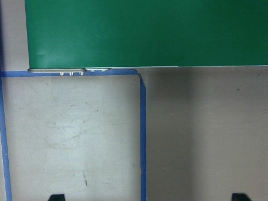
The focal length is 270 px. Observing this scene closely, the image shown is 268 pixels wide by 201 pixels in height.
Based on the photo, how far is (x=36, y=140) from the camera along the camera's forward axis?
0.467 metres

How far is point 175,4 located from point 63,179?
34.3 centimetres

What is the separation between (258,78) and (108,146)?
28.1 cm

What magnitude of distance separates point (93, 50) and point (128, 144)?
182mm

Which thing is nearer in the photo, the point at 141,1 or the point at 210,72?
the point at 141,1

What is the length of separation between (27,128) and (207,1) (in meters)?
0.348

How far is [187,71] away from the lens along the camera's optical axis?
0.454 m

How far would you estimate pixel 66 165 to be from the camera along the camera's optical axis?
0.476 metres

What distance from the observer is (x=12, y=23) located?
1.426ft

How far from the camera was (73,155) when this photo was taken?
0.473 metres

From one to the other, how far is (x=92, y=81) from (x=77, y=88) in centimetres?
2.7

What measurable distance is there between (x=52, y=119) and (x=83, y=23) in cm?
18.0

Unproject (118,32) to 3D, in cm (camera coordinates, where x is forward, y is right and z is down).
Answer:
(37.3, -2.1, -9.3)

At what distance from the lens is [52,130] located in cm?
46.5

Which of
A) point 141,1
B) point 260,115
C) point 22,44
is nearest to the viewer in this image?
point 141,1

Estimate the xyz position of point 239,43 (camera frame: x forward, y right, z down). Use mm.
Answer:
(378, 146, -79)

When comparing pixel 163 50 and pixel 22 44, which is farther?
pixel 22 44

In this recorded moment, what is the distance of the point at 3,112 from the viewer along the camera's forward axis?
45.8 centimetres

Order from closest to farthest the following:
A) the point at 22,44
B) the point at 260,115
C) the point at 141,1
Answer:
the point at 141,1
the point at 22,44
the point at 260,115

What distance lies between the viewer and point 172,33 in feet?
1.229

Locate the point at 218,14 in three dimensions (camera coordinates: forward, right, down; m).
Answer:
(0.372, 0.114, -0.117)

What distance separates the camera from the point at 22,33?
0.437 metres
